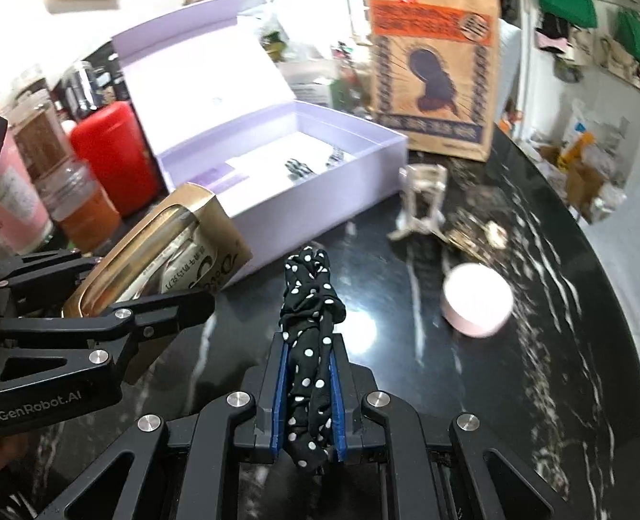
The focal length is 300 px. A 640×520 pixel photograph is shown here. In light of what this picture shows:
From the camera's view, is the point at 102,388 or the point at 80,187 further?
the point at 80,187

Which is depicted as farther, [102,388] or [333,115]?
[333,115]

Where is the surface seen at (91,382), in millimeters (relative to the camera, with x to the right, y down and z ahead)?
(-69, 37, 63)

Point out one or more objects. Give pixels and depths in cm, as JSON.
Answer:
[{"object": "round pink case", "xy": [477, 303], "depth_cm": 17.1}, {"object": "black polka-dot scrunchie", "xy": [309, 320], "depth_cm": 11.3}, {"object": "brown paper bag", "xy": [434, 66], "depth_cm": 26.4}, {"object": "red container", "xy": [116, 152], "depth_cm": 29.1}, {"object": "gold box", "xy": [156, 253], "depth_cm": 11.6}, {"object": "table", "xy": [530, 367], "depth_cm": 15.2}]

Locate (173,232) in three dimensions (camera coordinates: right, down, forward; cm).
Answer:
(-6.5, -1.2, 11.9)

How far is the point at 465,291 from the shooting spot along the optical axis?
0.178 meters

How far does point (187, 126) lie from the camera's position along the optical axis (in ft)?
1.131

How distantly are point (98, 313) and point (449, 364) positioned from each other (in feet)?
0.647

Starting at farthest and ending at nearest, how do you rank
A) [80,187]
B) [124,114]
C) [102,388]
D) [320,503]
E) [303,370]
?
[124,114], [80,187], [320,503], [303,370], [102,388]

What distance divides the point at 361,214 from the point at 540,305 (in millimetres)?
182

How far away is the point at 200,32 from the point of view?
13.94 inches

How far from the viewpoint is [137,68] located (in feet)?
1.054

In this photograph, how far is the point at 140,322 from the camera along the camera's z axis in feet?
0.326

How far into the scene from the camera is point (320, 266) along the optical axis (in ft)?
0.438

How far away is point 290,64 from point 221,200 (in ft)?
0.941

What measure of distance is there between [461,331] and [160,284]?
0.179m

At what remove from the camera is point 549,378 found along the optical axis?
0.143m

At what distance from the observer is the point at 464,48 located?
233mm
